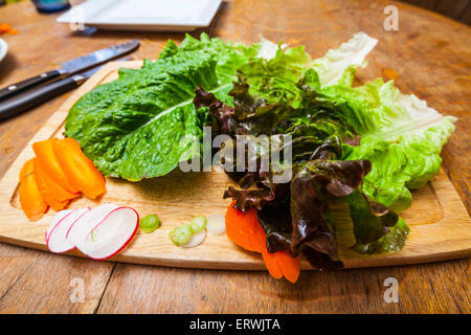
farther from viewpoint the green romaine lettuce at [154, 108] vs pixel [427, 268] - the green romaine lettuce at [154, 108]
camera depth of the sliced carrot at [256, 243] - 26 centimeters
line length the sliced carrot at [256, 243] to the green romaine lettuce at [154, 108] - 15 centimeters
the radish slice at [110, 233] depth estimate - 27 centimeters
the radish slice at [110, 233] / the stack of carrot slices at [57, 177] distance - 8 centimeters
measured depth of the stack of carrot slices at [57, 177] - 30 centimeters
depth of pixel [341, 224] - 27 centimeters
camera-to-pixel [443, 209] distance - 29 centimeters
